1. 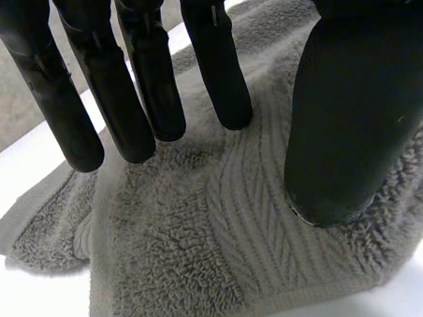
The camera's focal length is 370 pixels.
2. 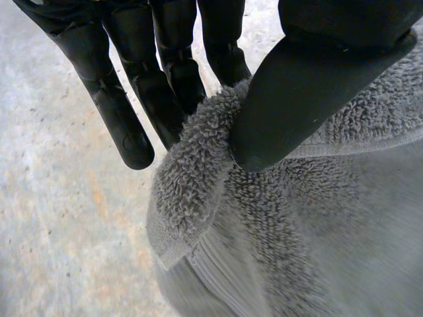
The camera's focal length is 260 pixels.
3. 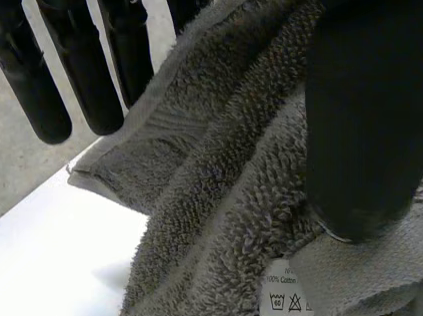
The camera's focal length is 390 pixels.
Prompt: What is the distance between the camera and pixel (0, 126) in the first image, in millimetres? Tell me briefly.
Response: The depth is 582 mm.

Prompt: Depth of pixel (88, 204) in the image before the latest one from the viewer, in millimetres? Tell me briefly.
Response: I'd say 544 mm.

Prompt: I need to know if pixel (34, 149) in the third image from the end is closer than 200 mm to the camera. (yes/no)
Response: no

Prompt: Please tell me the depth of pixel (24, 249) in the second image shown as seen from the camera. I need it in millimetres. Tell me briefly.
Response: 505 mm.

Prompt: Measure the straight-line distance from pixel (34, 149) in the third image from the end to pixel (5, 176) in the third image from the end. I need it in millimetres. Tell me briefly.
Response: I'd say 53 mm.

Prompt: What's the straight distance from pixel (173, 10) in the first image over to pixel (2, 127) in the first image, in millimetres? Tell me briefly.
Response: Somewhere around 358 mm.

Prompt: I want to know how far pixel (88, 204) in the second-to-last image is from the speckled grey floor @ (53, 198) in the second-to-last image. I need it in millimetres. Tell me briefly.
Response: ~75 mm

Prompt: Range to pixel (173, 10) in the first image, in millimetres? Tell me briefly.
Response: Roughly 680 mm from the viewpoint.

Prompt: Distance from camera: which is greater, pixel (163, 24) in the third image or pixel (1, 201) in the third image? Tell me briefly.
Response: Pixel (163, 24) in the third image lies farther out.

